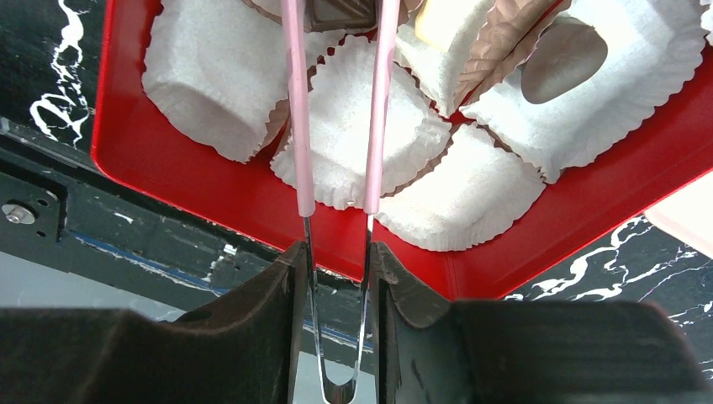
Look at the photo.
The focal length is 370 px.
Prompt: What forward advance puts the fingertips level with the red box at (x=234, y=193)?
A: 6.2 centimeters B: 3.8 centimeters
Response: B: 3.8 centimeters

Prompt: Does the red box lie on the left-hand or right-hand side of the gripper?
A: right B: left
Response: B: left

